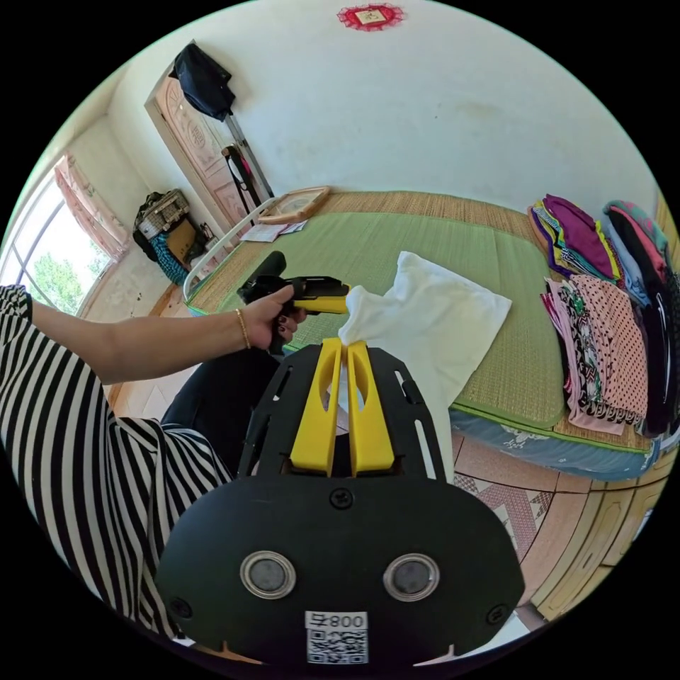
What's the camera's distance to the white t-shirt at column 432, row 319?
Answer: Roughly 45.1cm from the viewpoint.
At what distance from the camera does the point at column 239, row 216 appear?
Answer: Estimated at 155.9cm.
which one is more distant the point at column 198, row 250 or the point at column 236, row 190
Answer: Probably the point at column 198, row 250.
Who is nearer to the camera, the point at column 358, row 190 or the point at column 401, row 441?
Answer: The point at column 401, row 441 sits closer.
